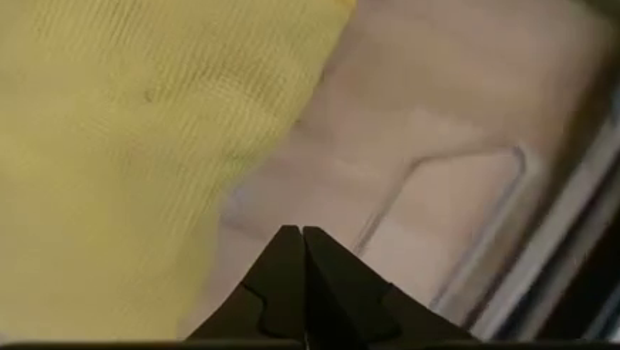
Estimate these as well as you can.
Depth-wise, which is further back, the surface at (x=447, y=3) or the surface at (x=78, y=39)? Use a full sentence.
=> Of the surface at (x=447, y=3) and the surface at (x=78, y=39), the one sitting further away is the surface at (x=447, y=3).
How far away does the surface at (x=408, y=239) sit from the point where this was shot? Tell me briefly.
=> The surface at (x=408, y=239) sits 0.208m from the camera.
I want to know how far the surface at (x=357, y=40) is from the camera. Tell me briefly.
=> The depth of the surface at (x=357, y=40) is 0.171m.
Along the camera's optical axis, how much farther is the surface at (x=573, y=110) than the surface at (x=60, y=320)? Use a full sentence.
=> The surface at (x=573, y=110) is more remote from the camera than the surface at (x=60, y=320) by 0.061m.
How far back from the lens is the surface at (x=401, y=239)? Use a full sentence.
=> The distance from the camera to the surface at (x=401, y=239) is 0.207m.
